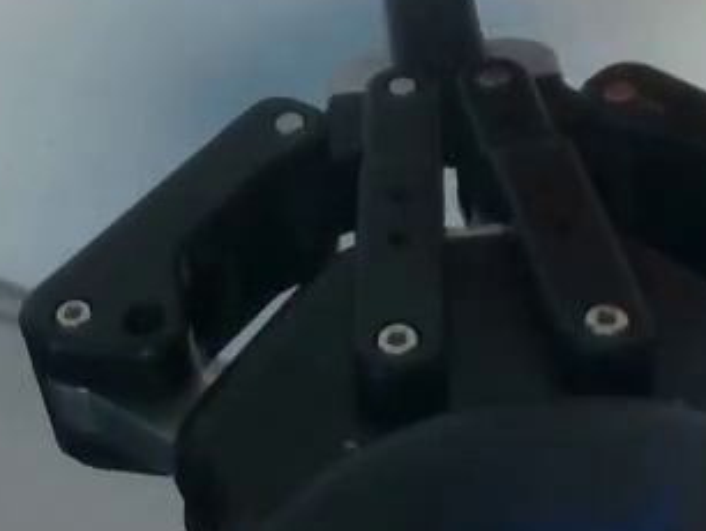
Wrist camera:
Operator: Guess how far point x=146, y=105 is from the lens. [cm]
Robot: 33.8 centimetres
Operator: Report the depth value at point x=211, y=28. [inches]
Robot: 12.6 inches
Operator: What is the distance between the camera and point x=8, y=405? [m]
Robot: 0.439 metres
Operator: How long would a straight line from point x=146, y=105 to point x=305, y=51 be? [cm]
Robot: 4.3 centimetres
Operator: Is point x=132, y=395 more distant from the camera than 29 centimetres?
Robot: No
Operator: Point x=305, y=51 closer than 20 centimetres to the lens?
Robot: No
